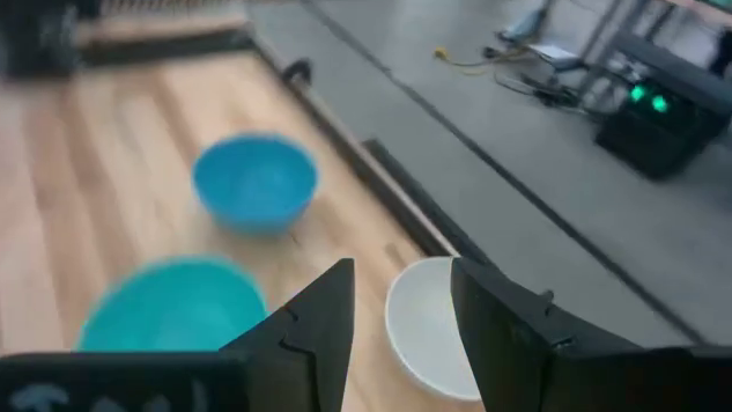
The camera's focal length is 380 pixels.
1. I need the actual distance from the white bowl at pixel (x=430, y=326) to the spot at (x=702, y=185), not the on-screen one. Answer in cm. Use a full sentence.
As the crow flies, the white bowl at pixel (x=430, y=326) to the spot at (x=702, y=185) is 285.7 centimetres.
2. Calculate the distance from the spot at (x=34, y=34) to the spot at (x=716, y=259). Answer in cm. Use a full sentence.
Going straight from the spot at (x=34, y=34) to the spot at (x=716, y=259) covers 274.2 centimetres.
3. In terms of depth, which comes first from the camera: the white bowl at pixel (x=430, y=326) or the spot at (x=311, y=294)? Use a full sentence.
Between the spot at (x=311, y=294) and the white bowl at pixel (x=430, y=326), the nearer to the camera turns out to be the spot at (x=311, y=294).
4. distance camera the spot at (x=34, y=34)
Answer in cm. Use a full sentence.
From the lens, the spot at (x=34, y=34) is about 58.7 centimetres away.
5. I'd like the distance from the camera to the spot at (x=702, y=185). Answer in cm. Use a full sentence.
The distance between the lens and the spot at (x=702, y=185) is 236.6 centimetres.
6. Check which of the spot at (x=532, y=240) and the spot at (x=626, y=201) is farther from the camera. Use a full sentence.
Of the spot at (x=532, y=240) and the spot at (x=626, y=201), the one farther from the camera is the spot at (x=626, y=201).
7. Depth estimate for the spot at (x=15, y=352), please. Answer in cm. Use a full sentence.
Measured from the camera, the spot at (x=15, y=352) is 35.2 centimetres away.
